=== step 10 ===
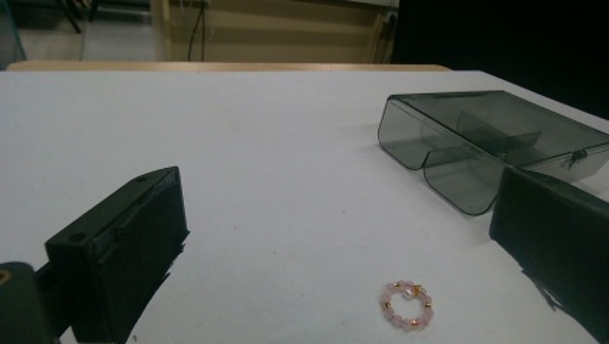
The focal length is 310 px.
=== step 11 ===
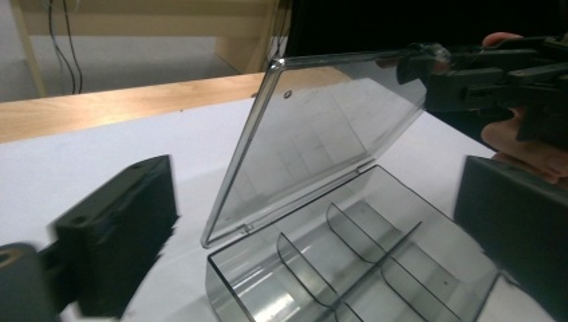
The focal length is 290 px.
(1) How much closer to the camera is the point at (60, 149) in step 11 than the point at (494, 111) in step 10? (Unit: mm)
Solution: 112mm.
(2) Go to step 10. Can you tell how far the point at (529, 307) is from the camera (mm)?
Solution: 172mm.
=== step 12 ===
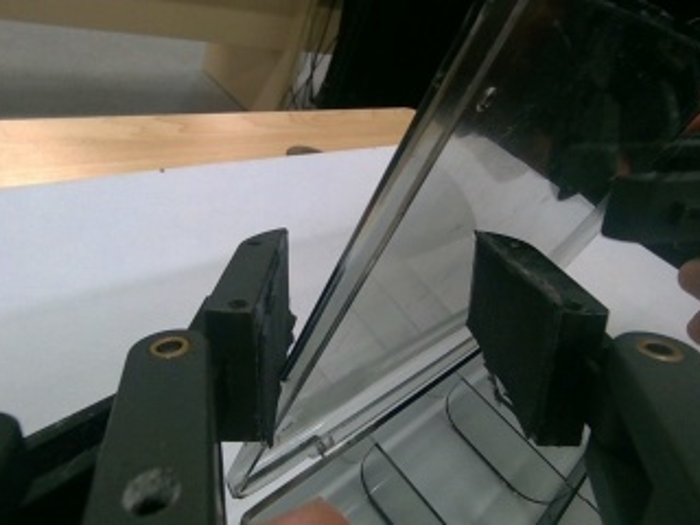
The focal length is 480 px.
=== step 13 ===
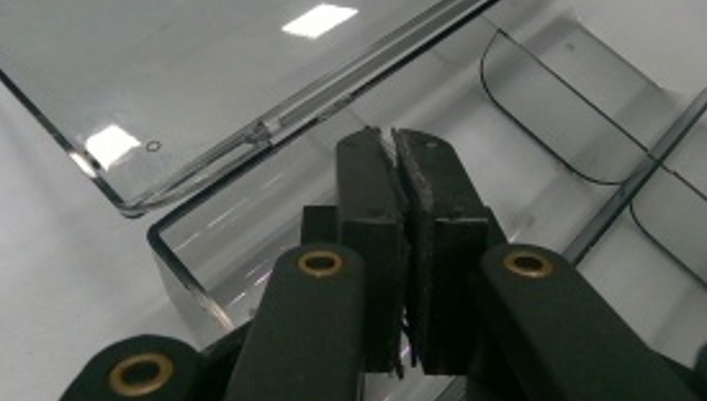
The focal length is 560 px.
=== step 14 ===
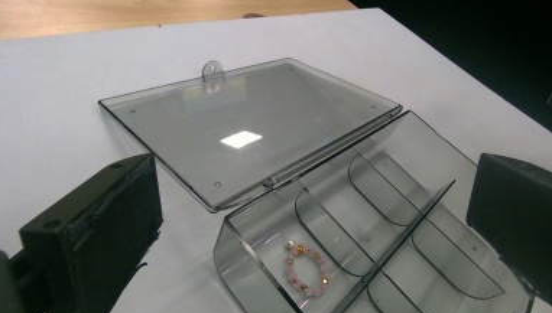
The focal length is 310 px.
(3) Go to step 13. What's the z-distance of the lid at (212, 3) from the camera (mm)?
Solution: 185mm.
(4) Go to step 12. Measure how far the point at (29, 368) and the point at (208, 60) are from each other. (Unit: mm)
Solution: 2142mm.
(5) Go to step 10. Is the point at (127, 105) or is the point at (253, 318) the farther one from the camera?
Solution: The point at (127, 105).
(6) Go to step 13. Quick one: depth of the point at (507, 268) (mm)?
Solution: 72mm.
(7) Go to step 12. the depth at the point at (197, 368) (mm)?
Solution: 63mm.
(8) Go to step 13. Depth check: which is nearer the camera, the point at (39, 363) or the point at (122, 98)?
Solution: The point at (39, 363).
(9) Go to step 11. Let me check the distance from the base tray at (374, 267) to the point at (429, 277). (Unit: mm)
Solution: 71mm.
